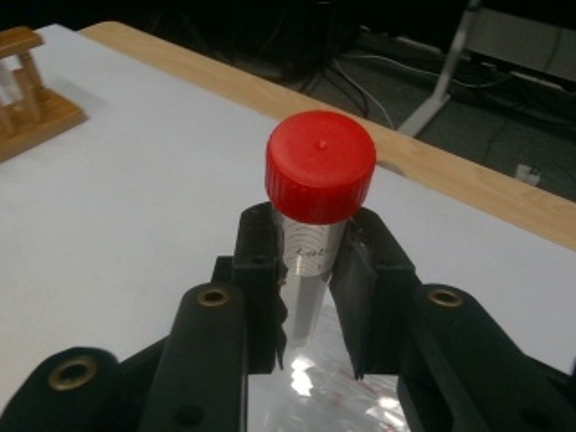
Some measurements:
measured depth of the spot at (494, 308) ... 29.7cm
the spot at (404, 92) depth ... 172.2cm
the spot at (522, 303) z distance from camera ... 30.2cm
distance camera to the spot at (447, 242) ... 33.8cm
farther one between the spot at (2, 40) and the spot at (495, 164) ... the spot at (495, 164)
the spot at (459, 44) camera depth ... 146.3cm
est. distance the spot at (404, 92) to the spot at (447, 242) ... 153.6cm
